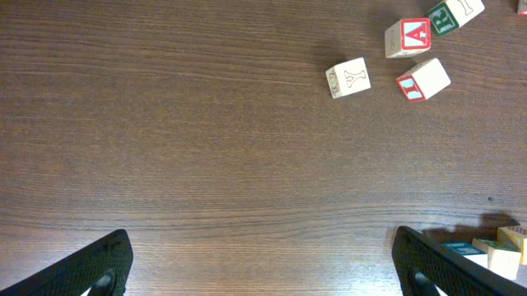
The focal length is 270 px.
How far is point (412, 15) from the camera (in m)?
0.287
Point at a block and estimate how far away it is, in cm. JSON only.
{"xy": [423, 81], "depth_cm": 26.2}
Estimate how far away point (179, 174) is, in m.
0.283
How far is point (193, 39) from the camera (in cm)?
27.4
